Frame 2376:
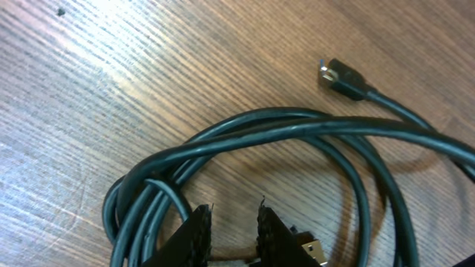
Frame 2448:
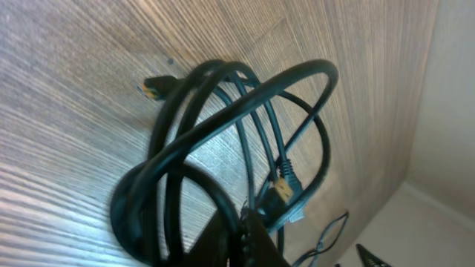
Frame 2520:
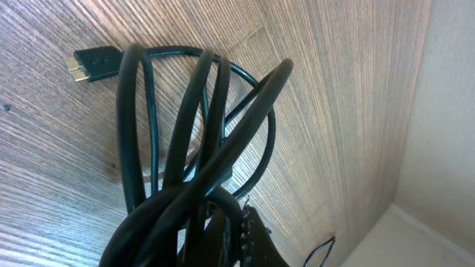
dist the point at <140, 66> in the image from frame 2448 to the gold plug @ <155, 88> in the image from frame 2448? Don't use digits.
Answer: Two centimetres.
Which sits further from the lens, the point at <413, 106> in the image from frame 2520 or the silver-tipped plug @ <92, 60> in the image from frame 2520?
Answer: The point at <413, 106> in the image from frame 2520.
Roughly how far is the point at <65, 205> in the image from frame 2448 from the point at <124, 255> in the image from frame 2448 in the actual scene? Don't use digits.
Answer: Nine centimetres.
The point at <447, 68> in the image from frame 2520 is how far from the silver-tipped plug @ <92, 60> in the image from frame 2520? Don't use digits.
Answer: Fifty-two centimetres.
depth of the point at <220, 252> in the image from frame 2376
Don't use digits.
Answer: Thirteen centimetres.
